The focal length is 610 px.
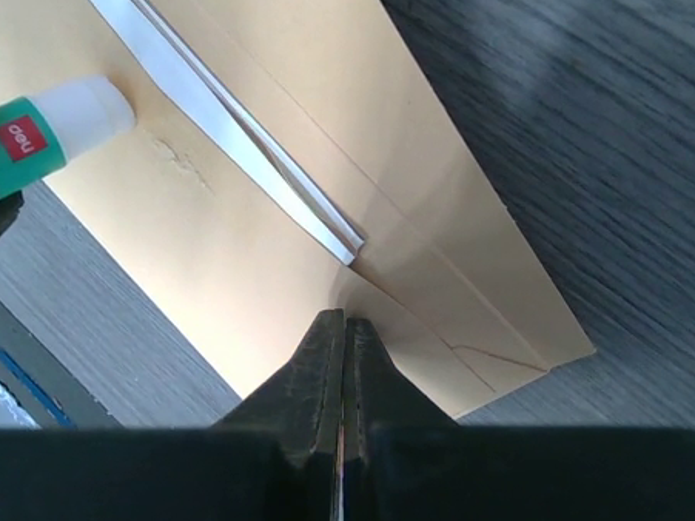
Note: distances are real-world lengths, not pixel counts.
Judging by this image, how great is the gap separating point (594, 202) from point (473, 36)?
0.034 metres

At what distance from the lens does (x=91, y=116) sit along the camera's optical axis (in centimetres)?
15.4

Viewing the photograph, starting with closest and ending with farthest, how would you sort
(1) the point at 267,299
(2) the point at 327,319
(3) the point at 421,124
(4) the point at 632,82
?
(4) the point at 632,82 < (3) the point at 421,124 < (2) the point at 327,319 < (1) the point at 267,299

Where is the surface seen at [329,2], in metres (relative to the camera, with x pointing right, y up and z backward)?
(-0.003, 0.048, -0.111)

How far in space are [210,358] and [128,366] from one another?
7.1cm

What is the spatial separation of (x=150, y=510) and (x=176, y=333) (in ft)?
0.630

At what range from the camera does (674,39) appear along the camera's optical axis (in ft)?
0.267

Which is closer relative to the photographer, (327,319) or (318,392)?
(318,392)

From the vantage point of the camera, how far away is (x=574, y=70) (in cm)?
9.1

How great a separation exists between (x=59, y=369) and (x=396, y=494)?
13.00 inches

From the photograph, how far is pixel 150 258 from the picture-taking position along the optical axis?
7.78 inches

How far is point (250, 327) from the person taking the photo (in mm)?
181

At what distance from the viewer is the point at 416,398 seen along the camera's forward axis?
0.302ft

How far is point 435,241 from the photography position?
12.3 centimetres

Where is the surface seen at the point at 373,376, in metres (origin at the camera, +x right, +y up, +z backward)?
(0.004, -0.019, -0.101)

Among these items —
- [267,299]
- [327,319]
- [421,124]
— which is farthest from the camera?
[267,299]

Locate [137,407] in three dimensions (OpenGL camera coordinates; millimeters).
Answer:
(-96, -67, -276)

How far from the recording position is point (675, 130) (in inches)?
3.41

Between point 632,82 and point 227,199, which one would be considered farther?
point 227,199

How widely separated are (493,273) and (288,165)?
52 millimetres

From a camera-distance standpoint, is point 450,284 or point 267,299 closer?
point 450,284

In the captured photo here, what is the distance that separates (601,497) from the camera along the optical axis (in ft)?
0.104

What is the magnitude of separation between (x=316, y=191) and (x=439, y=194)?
0.103 feet
